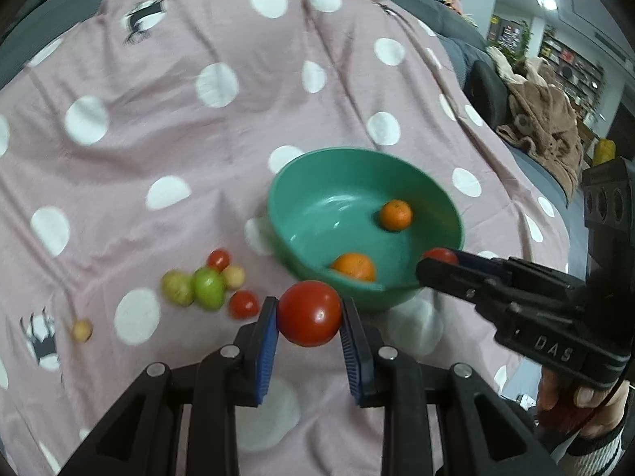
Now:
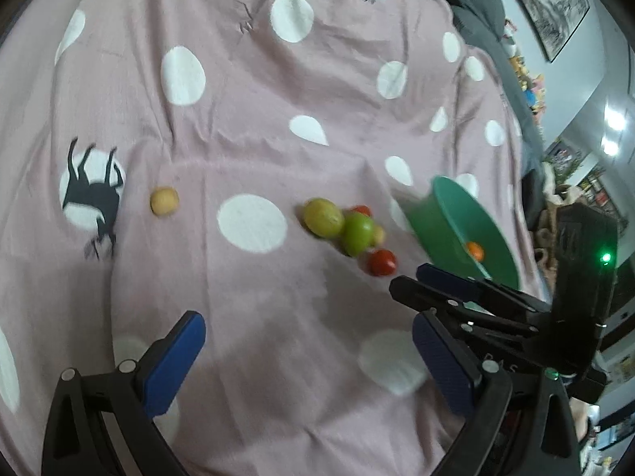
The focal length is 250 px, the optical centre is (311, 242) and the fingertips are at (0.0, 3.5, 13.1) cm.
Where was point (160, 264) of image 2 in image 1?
[93, 377]
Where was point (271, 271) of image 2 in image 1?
[155, 354]
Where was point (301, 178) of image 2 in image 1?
[167, 248]
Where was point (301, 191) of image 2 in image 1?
[170, 261]
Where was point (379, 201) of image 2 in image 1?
[236, 231]
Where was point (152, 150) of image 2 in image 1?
[58, 299]
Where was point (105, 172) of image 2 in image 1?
[46, 327]
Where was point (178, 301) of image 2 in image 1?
[109, 401]
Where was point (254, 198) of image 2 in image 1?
[133, 293]
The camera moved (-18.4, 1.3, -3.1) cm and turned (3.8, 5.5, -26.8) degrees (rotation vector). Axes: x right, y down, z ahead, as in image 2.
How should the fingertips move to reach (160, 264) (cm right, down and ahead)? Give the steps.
Same point in image 1: (93, 377)
Lens distortion: too large to triangulate
Estimated depth ≈ 16.5 cm
Right of the camera ≈ -11.5 cm
Down from the camera ≈ 1.7 cm
Offset = (right, down, depth) - fingertips = (-11.5, 1.7, 16.5) - (0.0, 3.5, 13.1) = (-11.5, -1.8, 3.4) cm
Is that point where the fingertips would close? no
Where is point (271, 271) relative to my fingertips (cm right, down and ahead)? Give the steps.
Same point in image 1: (155, 354)
Lens distortion: too large to triangulate
Estimated depth ≈ 20.9 cm
Right of the camera = (x - centre x) · depth / focal length = (271 - 311) · 20.9 / 250 = -3.3 cm
Down from the camera = (y - centre y) · depth / focal length = (271 - 242) · 20.9 / 250 = 2.4 cm
Offset = (right, down, depth) - fingertips = (-3.3, 2.4, 20.9) - (0.0, 3.5, 13.1) = (-3.3, -1.1, 7.8) cm
Is that point where the fingertips would close? no
